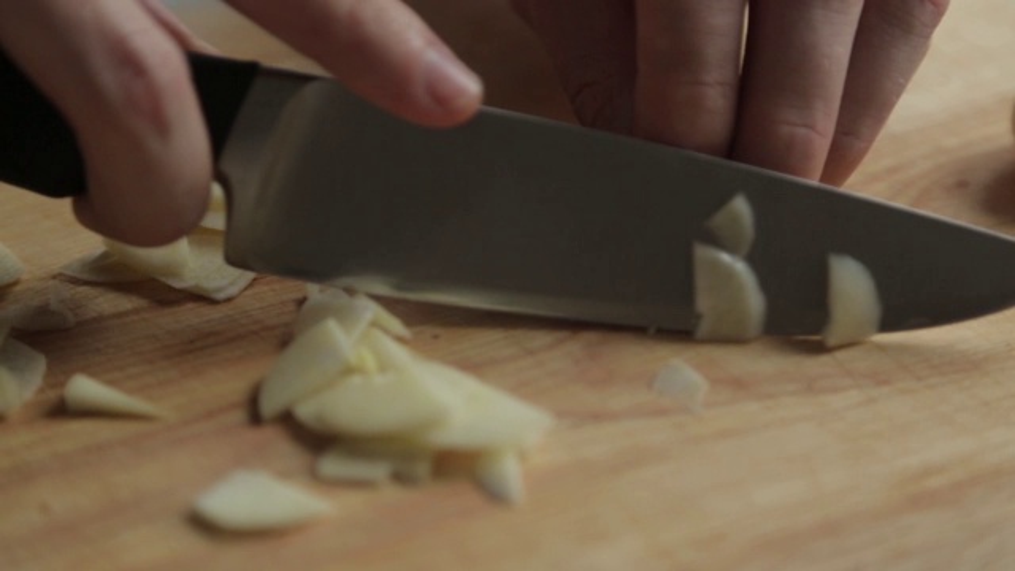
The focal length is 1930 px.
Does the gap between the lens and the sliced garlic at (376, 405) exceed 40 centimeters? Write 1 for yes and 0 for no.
0

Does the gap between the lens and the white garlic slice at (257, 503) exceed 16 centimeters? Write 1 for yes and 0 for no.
1

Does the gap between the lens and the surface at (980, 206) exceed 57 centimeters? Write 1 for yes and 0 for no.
0

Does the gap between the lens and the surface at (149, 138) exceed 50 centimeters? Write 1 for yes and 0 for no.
0

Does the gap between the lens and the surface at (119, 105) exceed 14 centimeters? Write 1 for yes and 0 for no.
1

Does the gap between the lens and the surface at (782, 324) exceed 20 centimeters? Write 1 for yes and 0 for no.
1

